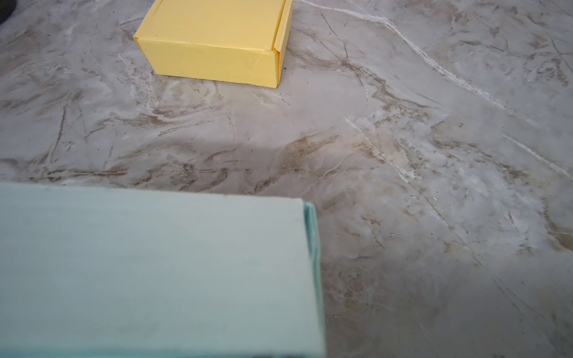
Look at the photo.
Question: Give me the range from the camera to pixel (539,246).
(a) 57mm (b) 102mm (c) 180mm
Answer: (c)

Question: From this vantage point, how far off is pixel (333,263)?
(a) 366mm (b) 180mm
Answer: (b)

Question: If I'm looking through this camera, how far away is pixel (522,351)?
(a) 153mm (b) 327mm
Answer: (a)

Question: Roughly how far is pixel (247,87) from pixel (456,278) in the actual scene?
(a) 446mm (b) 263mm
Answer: (b)

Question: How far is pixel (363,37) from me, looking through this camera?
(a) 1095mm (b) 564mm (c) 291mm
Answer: (c)

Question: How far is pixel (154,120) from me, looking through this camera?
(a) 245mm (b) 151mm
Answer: (a)

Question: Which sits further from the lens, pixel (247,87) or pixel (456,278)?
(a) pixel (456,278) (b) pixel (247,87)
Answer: (b)

